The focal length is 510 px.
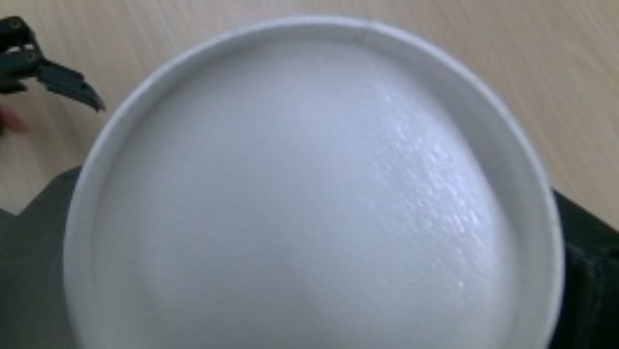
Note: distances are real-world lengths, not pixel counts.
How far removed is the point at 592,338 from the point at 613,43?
39.6cm

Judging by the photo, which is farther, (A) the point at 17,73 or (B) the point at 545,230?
(A) the point at 17,73

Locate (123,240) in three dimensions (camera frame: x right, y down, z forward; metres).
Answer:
(-0.028, 0.010, 0.074)

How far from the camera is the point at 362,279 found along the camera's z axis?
7.7 centimetres

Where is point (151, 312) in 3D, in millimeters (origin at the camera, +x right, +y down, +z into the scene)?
(-24, 21, 74)

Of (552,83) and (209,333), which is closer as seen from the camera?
(209,333)

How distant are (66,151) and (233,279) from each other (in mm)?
330

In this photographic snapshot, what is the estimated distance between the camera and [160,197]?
0.247ft

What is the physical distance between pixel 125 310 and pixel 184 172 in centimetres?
2.2

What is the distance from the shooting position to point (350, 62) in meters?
0.08

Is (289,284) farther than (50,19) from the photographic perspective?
No

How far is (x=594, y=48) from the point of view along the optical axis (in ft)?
1.32

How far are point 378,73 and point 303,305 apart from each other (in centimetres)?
3.6

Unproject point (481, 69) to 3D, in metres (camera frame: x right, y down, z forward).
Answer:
(0.125, -0.078, 0.393)

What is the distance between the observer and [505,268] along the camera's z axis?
0.08 metres

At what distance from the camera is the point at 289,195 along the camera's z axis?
0.08m

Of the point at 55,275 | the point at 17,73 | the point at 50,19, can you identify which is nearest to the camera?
the point at 55,275

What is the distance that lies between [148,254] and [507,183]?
0.05m

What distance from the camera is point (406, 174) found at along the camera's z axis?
0.259ft

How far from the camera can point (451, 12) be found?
396 mm

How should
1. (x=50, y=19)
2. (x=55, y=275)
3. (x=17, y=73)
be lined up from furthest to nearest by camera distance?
1. (x=50, y=19)
2. (x=17, y=73)
3. (x=55, y=275)

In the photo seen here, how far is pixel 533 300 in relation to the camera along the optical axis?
76 millimetres
